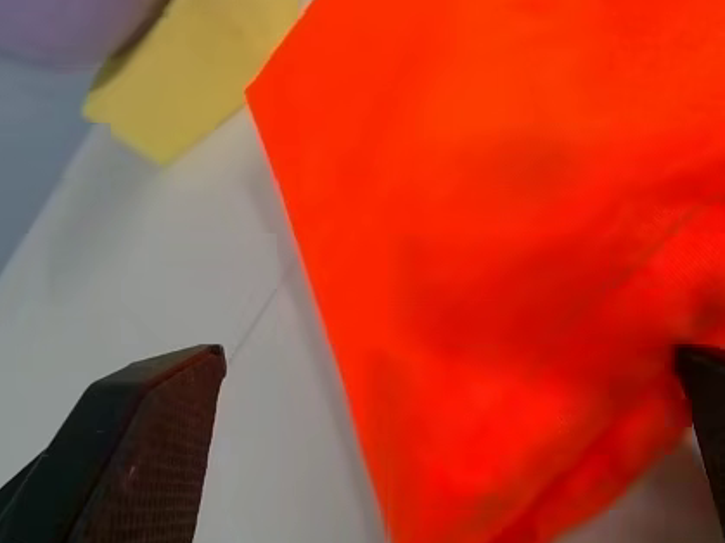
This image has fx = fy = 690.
For this image, determine the depth of point (692, 132). I need it in metres.
=> Looks like 0.098 m.
point (648, 471) or point (68, 433) nearer to camera
=> Point (68, 433) is closer to the camera.
Am I right that point (564, 408) is closer to the camera than point (331, 324), or not?
=> Yes.
Find the distance between point (715, 277) and the camera. I need it in metres.
=> I'd estimate 0.089 m.
Range to point (616, 364) (metres)?
=> It's roughly 0.095 m from the lens.
